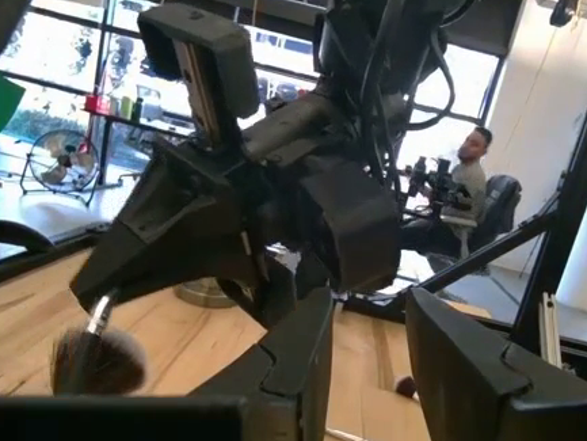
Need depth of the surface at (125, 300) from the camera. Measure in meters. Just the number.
0.213

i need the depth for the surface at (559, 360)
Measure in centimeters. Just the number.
60.8

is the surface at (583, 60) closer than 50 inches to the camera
no

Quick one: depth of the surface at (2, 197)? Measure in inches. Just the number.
147.8

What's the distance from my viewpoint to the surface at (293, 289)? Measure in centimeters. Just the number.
26.9

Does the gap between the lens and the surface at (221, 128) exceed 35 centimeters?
no

